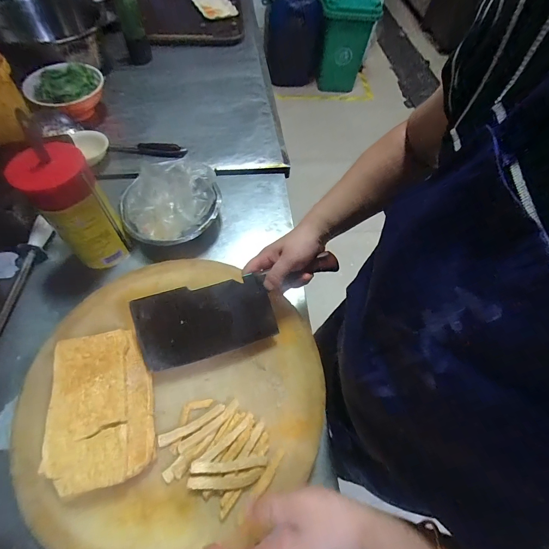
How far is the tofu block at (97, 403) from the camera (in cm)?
40.1
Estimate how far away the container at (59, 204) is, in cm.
51.8
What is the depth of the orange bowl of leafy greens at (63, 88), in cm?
77.3
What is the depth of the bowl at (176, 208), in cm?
59.9
